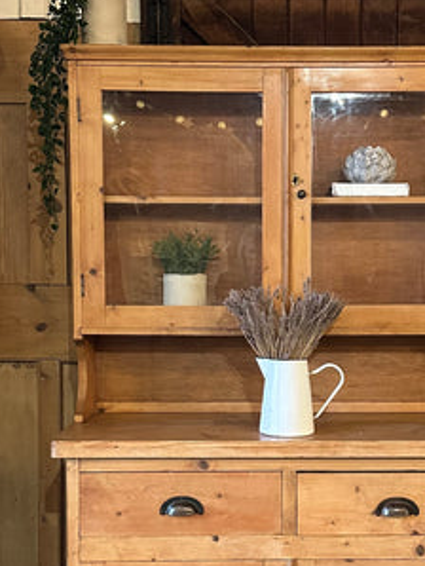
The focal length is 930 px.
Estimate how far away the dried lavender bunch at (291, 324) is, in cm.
216.2
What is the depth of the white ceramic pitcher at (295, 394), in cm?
216.6
